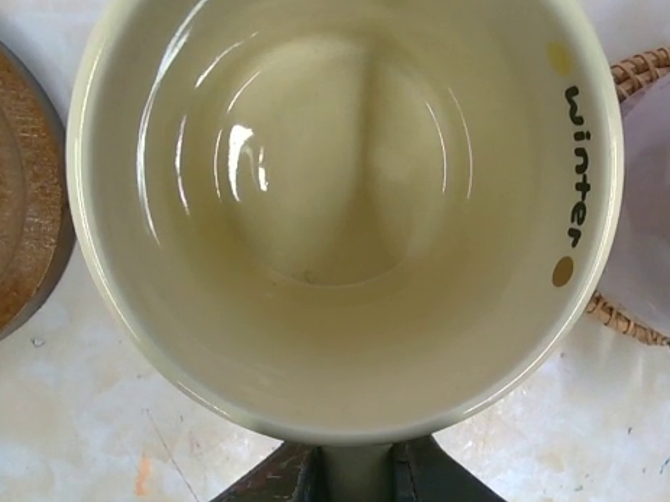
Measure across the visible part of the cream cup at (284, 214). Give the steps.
Real size ≈ 8.7 cm
Edges: (73, 214), (617, 214)
Size in pixels = 617 - 73 = 544 px
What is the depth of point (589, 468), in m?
0.212
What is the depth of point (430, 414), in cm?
9.7
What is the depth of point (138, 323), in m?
0.090
